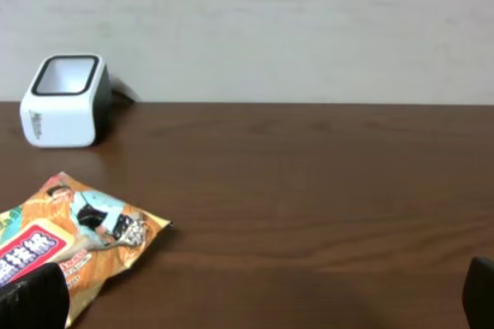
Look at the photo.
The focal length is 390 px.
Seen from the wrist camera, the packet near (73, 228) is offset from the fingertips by 14.6 cm left.
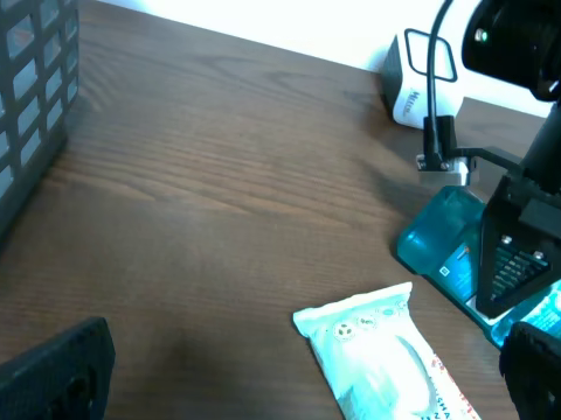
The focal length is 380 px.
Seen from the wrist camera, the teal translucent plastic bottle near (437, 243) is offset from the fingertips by 9.4 cm right.
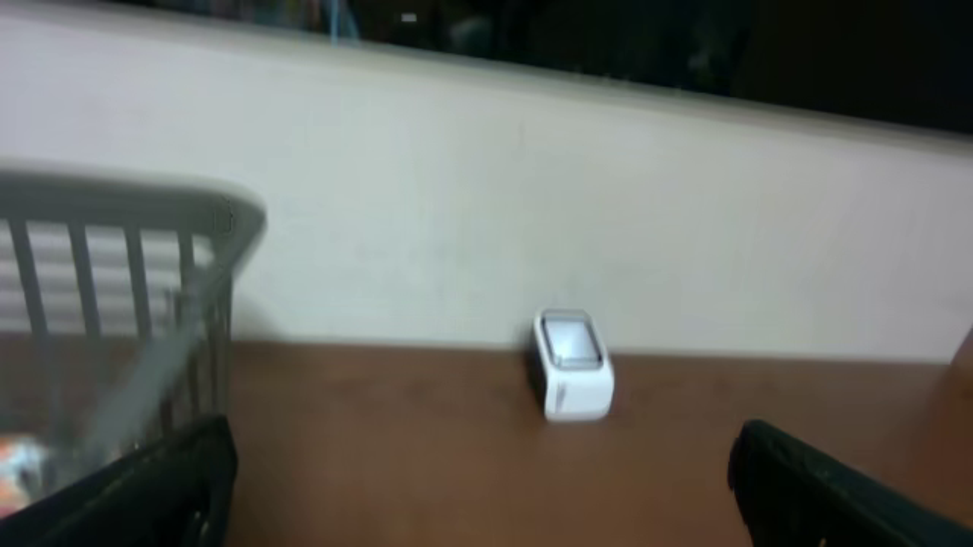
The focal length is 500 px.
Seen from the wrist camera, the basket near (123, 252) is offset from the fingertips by 27.0 cm left.
